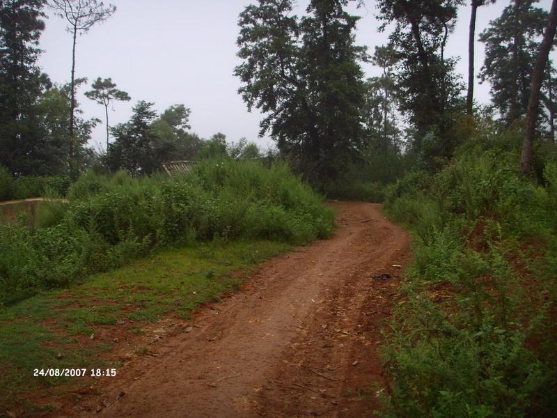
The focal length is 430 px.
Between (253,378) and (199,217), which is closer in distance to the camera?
(253,378)

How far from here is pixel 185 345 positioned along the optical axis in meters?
5.35

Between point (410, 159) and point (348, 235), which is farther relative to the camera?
point (410, 159)

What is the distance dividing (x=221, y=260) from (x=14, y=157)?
1037 inches

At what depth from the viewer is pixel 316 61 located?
30.7 meters

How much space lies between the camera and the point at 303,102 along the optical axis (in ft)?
103

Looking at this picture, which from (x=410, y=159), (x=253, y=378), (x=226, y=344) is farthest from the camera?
(x=410, y=159)

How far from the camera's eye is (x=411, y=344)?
4.33 metres

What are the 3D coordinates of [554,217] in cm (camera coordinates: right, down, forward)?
(439, 13, 678)

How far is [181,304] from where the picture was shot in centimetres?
667

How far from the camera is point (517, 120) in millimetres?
15789

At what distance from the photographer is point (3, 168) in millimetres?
19984

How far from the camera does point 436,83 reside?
898 inches

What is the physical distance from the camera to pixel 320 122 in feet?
102

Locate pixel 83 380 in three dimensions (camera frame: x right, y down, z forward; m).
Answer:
(-1.99, 1.75, 4.35)

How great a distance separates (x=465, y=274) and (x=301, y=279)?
4.26 m

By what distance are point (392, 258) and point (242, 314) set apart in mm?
4868

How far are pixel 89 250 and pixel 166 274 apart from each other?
1.73m

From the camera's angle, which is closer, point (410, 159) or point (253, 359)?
point (253, 359)

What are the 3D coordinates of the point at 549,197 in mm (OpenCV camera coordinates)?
(4867, -206, 7648)

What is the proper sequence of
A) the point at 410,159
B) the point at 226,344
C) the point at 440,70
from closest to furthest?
the point at 226,344 → the point at 440,70 → the point at 410,159

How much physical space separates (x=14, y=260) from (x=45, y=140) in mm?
27044

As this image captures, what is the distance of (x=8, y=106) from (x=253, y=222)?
2595 cm
